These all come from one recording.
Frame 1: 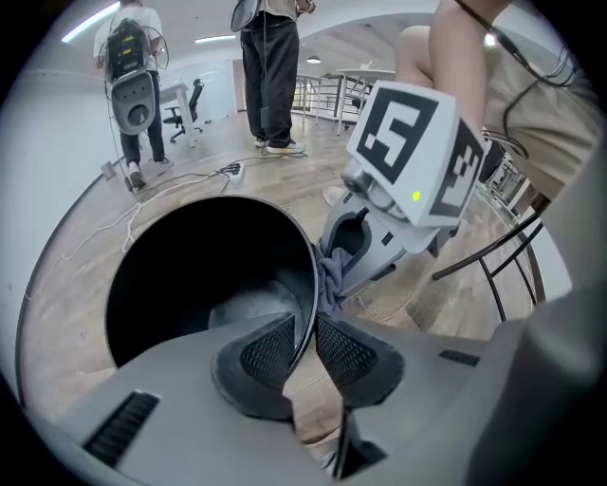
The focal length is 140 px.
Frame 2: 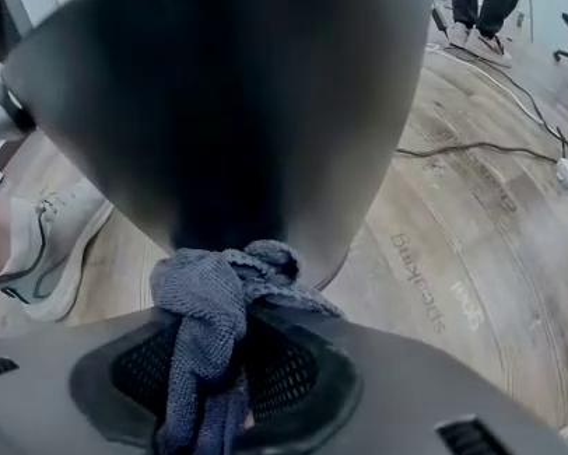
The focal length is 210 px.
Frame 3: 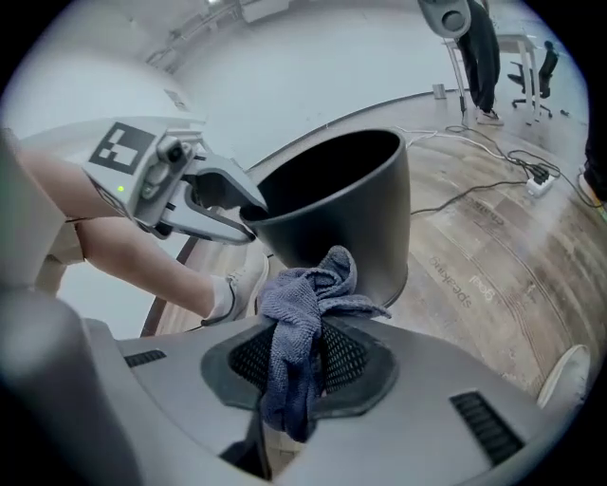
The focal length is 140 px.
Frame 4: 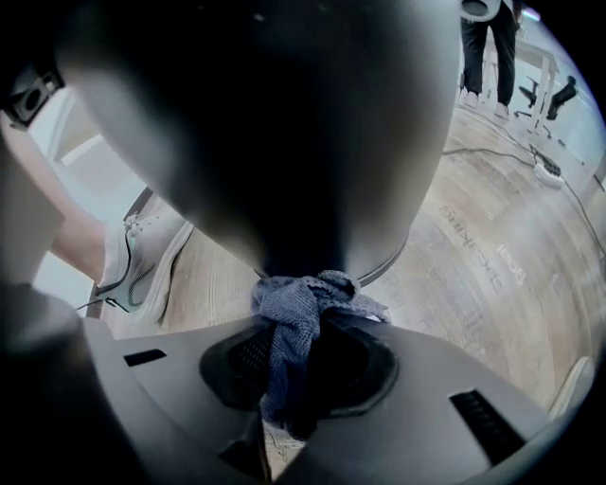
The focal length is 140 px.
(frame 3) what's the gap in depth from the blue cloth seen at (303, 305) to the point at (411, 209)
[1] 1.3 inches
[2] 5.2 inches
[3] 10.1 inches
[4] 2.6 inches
3
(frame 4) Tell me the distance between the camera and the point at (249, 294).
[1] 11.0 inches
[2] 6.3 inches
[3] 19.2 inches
2
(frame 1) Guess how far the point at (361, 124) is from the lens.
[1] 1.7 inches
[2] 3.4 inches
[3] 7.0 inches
2
